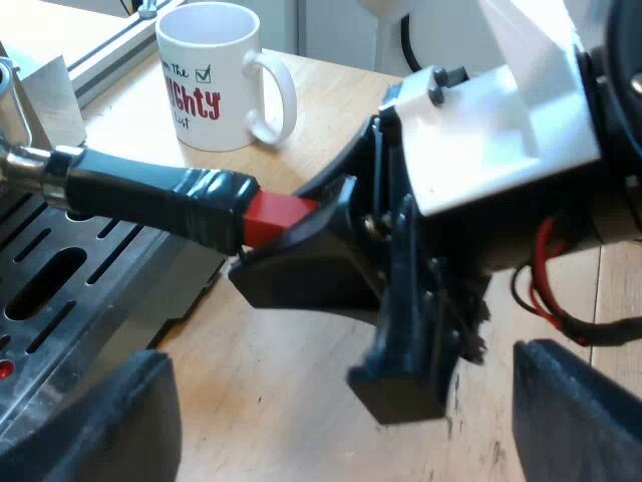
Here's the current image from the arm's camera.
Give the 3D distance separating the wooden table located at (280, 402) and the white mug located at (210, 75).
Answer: around 26.0 centimeters
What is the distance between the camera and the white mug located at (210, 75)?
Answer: around 46.9 centimeters
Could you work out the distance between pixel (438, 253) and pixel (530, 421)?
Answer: around 8.2 centimeters
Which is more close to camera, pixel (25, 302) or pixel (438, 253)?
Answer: pixel (438, 253)
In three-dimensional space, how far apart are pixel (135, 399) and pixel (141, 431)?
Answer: around 0.7 centimeters
